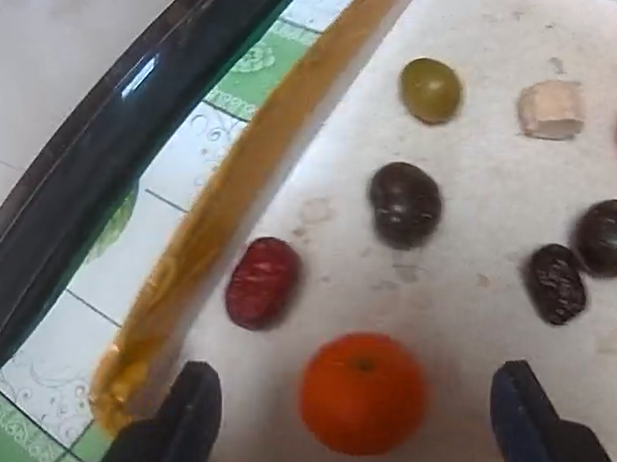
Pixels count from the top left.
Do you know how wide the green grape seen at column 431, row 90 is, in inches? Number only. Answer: 1.0
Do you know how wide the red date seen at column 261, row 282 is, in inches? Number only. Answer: 0.8
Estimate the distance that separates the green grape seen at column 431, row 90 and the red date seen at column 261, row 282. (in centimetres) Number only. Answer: 9.5
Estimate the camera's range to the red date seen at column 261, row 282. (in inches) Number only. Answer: 6.4
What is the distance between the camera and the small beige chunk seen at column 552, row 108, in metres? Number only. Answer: 0.195
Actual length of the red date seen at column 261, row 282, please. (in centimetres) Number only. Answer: 2.9
